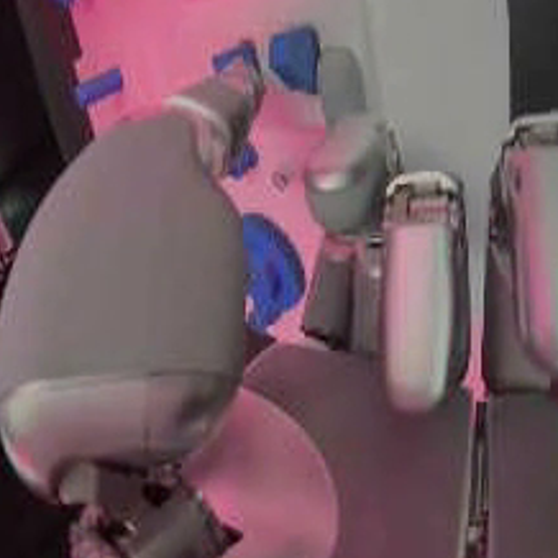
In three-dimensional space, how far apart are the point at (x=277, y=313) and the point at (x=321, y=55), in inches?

It's about 5.7 inches.

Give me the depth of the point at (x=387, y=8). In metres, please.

Roughly 0.102 metres.

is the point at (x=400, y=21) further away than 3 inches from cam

Yes

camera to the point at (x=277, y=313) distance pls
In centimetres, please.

I'd say 23.5 centimetres.

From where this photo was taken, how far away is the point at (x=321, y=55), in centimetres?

The point at (x=321, y=55) sits about 11.8 centimetres away.

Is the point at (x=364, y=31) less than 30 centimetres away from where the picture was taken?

Yes

